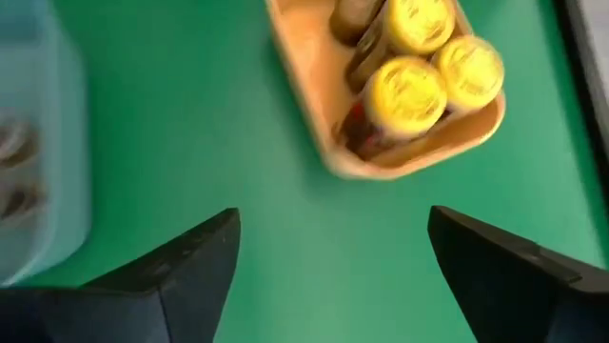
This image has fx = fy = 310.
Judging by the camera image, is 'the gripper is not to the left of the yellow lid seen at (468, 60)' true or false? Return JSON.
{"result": "false"}
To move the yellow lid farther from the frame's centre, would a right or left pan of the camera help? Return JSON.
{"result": "left"}
